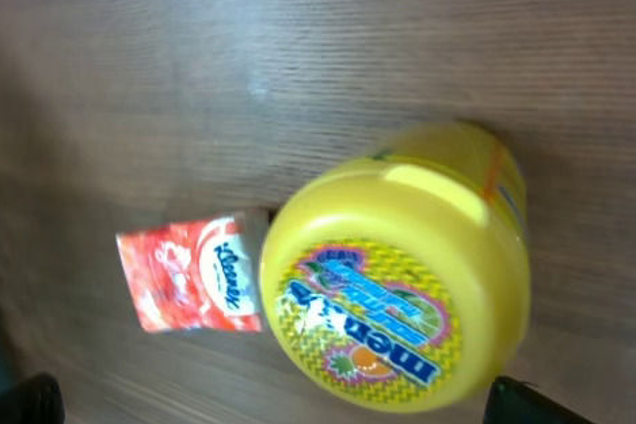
Input: Which side of the fingers is the yellow container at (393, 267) on, and how far over? No need to be exact.
Output: Roughly 22 millimeters to the right.
Input: Which way in the onboard image, up or down, gets the tool pointing at the yellow container?
Output: Up, in its own frame.
